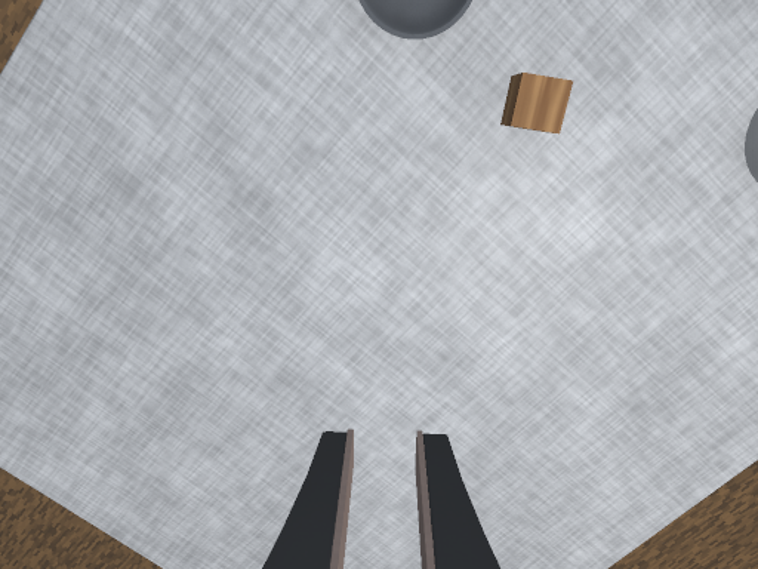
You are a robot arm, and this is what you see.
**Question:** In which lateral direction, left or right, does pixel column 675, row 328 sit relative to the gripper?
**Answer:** Right

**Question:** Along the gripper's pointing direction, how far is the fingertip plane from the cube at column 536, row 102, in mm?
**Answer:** Approx. 263 mm

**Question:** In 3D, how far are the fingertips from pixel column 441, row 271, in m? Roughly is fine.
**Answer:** Approx. 0.30 m

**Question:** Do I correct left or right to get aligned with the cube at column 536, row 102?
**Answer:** Right

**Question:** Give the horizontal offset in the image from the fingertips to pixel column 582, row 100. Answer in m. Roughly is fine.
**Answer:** Right 0.14 m

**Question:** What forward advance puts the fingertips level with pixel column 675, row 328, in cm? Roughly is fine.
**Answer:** Approx. 29 cm

